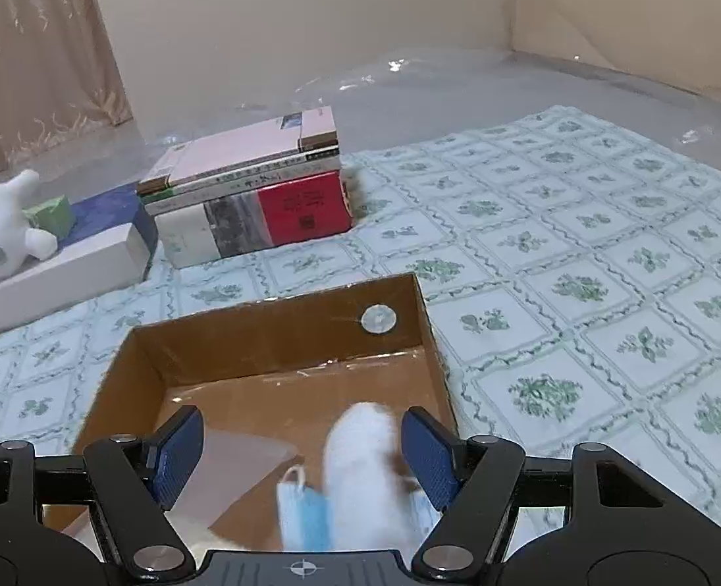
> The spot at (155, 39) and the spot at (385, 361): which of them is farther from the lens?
The spot at (155, 39)
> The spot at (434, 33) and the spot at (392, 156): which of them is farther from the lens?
The spot at (434, 33)
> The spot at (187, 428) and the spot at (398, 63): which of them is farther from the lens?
The spot at (398, 63)
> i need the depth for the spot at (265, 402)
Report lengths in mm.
337 millimeters
